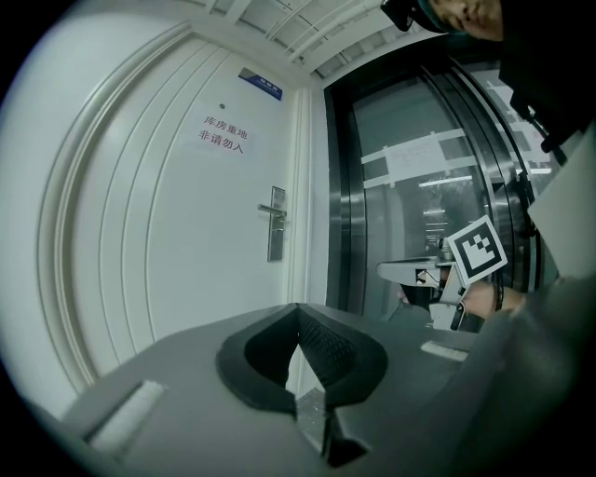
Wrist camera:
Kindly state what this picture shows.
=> The picture shows a wide-angle view from a gripper facing a closed white door beside dark-framed glass, with a person partly visible on the right.
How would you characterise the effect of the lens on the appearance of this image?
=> The image shows strong fisheye distortion, with straight edges appearing curved and the corners darkened.
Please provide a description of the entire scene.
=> A white door bearing red Chinese lettering and a metal handle stands on the left, beside a dark-framed glass panel or door on the right. A gripper with dark jaws extends into the foreground, and a square black-and-white marker is visible near a hand on the right. Part of a person's face appears at the top right, beneath a ceiling with exposed white structures.
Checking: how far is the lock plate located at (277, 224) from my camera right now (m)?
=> Roughly 0.601 m.
